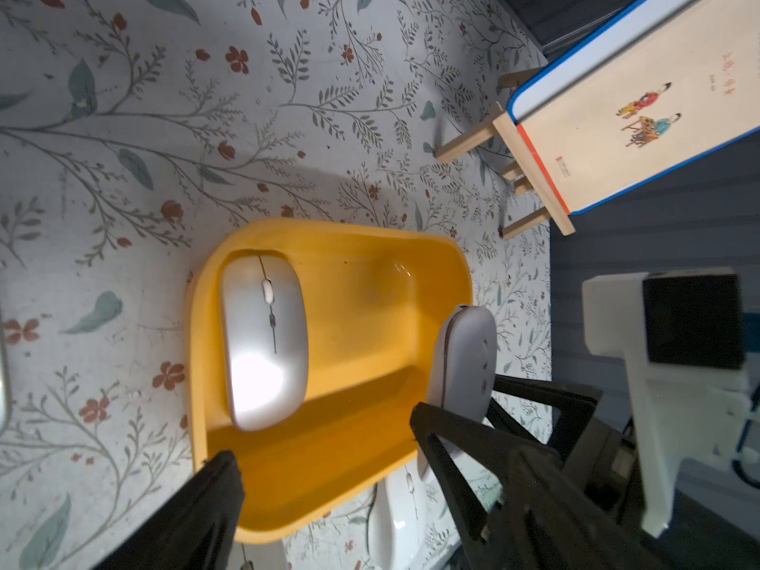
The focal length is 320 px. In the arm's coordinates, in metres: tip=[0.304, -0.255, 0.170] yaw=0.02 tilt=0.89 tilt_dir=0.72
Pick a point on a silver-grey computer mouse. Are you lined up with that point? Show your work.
Silver-grey computer mouse: pixel (265, 333)
Where the gripper would land, going straight down: (221, 385)
Offset right in the image ≈ 0.025 m
Offset up in the image ≈ 0.028 m
Image right, in the arm's axes = (cos(yaw), sin(yaw)) = (cos(0.02), sin(0.02)) = (1.000, 0.020)
Image up, in the arm's axes = (-sin(yaw), cos(yaw)) = (-0.020, 1.000)
Move = offset right · image right + offset up · image up = 0.025 · (1.000, 0.020) + 0.028 · (-0.020, 1.000) = (0.024, 0.029) m
New position = tip + move = (0.304, -0.255) + (0.024, 0.029) = (0.328, -0.226) m
Length of the move = √(0.024² + 0.029²) = 0.038 m
Lined up (within 0.02 m)? 0.038 ≥ 0.02, so no
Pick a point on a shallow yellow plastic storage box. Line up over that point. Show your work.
Shallow yellow plastic storage box: pixel (386, 281)
Where the gripper would land, going straight down: (221, 385)
Offset right in the image ≈ 0.155 m
Offset up in the image ≈ 0.064 m
Image right, in the arm's axes = (cos(yaw), sin(yaw)) = (cos(0.02), sin(0.02)) = (1.000, 0.020)
Image up, in the arm's axes = (-sin(yaw), cos(yaw)) = (-0.020, 1.000)
Move = offset right · image right + offset up · image up = 0.155 · (1.000, 0.020) + 0.064 · (-0.020, 1.000) = (0.154, 0.067) m
New position = tip + move = (0.304, -0.255) + (0.154, 0.067) = (0.458, -0.188) m
Length of the move = √(0.154² + 0.067²) = 0.168 m
Lined up before moving (within 0.02 m)? 0.168 ≥ 0.02, so no
